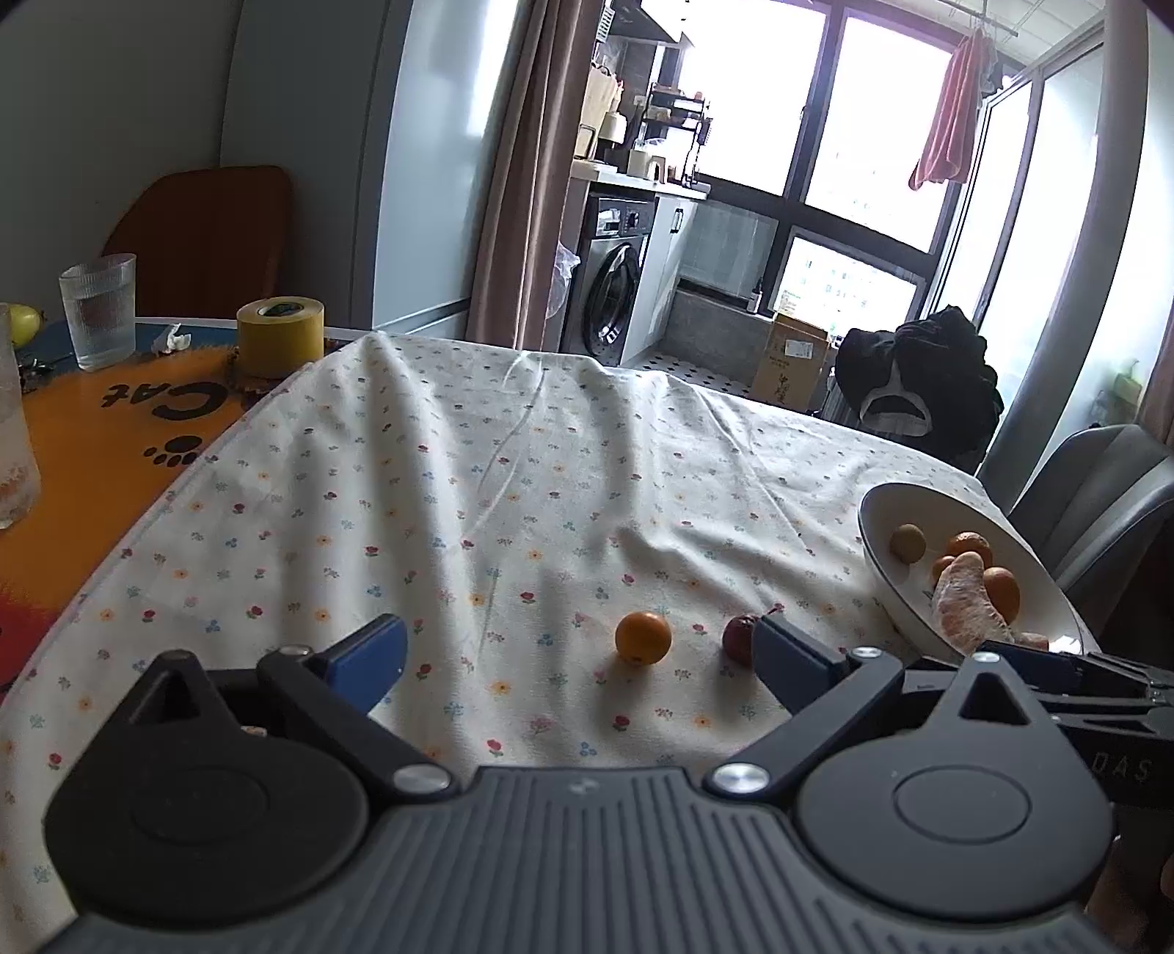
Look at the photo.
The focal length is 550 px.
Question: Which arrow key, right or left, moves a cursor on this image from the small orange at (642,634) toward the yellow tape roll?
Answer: left

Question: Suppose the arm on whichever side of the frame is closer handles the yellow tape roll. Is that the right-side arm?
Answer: no

